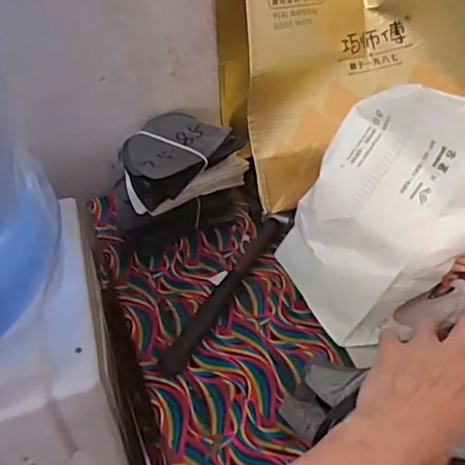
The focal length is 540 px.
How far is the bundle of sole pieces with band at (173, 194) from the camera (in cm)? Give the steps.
Edge pixels: (157, 115), (157, 254)
Actual size ≈ 16.3 cm
Size in pixels = 254 - 115 = 139 px
Depth = focal length * actual size / size in pixels = 540 * 16.3 / 139 = 63.3 cm
